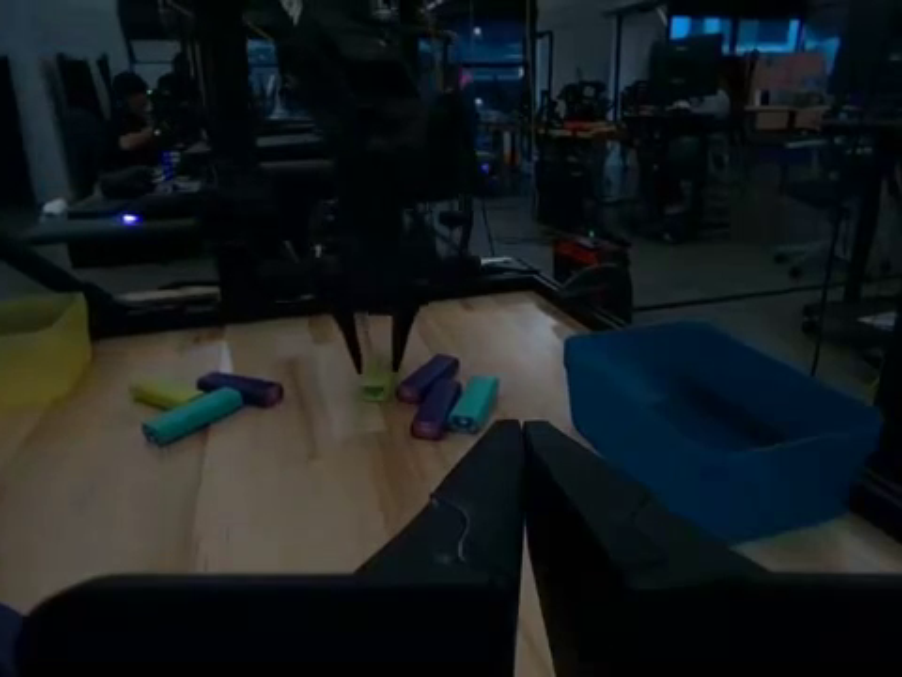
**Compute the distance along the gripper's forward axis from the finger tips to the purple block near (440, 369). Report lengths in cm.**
The purple block near (440, 369): 40.6cm.

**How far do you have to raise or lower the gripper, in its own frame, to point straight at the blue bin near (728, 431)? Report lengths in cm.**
Move 16.5cm down.

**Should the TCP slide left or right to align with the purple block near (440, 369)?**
I'm going with left.

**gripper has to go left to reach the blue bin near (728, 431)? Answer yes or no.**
no

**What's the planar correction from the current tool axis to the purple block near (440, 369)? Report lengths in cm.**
It's 3.1cm to the left and 15.9cm down.

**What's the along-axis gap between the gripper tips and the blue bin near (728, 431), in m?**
That'd be 0.303m.

